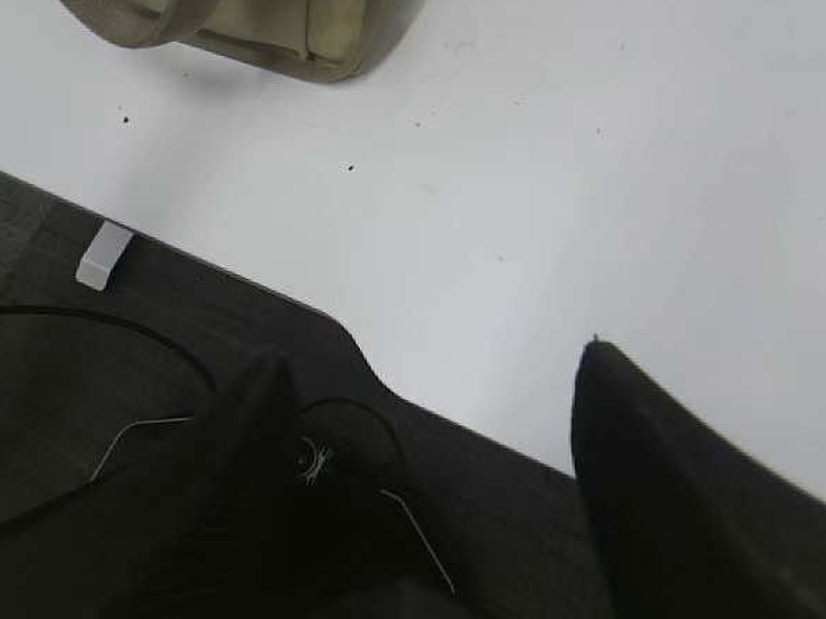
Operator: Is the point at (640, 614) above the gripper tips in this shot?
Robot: No.
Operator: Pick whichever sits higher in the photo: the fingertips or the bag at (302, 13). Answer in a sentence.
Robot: In the photo, the bag at (302, 13) appears higher than the fingertips.
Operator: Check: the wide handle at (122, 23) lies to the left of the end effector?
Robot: yes
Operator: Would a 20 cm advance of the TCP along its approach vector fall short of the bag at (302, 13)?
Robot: yes
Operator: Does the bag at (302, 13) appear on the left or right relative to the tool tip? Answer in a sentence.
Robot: Aligning the TCP with the bag at (302, 13) requires a shift to the left.
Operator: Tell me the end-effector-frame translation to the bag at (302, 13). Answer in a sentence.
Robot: Measured from the fingertips in the gripper's frame, the bag at (302, 13) lies 2.7 in left, 1.6 in up and 11.9 in forward.
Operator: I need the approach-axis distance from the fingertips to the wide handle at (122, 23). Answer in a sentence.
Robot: The wide handle at (122, 23) lies ahead of the gripper tips, along the gripper axis, by 11.9 in.
